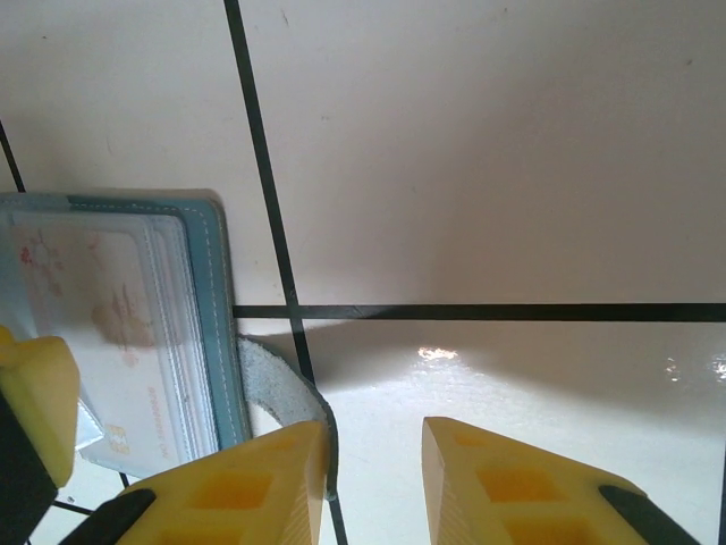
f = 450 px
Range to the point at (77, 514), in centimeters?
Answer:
21.1cm
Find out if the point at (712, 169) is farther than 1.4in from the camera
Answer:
yes
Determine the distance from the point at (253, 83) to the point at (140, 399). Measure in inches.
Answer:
4.2in
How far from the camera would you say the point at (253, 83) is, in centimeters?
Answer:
10.7cm
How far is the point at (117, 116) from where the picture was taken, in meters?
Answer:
0.126m
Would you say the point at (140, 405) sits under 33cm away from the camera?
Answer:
yes
